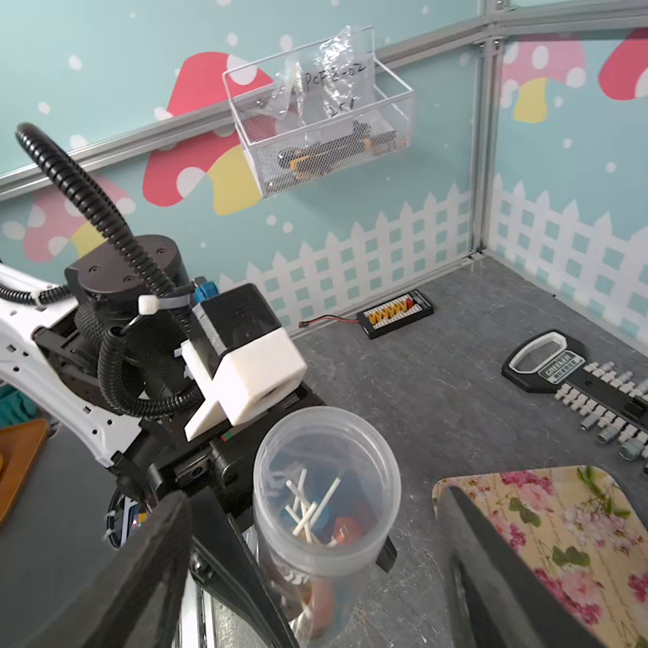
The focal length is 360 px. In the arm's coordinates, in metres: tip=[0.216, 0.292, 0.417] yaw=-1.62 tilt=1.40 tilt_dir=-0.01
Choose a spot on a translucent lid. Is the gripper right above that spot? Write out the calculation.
Translucent lid: at (326, 441)
Spot straight below the gripper: (336, 583)
Offset right in the image ~ 0.000 m
Offset up in the image ~ 0.043 m
Image right, in the arm's axes = (cos(yaw), sin(yaw)) = (cos(-1.62), sin(-1.62)) = (-0.049, -0.999)
Image up, in the arm's axes = (-sin(yaw), cos(yaw)) = (0.999, -0.049)
Move = offset right * image right + offset up * image up = 0.000 * (-0.049, -0.999) + 0.043 * (0.999, -0.049) = (0.043, -0.002) m
Goal = tip + move = (0.216, 0.292) + (0.043, -0.002) = (0.259, 0.290) m
Length of the move = sqrt(0.043**2 + (-0.002)**2) = 0.043 m
Lined up (within 0.02 m)? 0.043 >= 0.02, so no
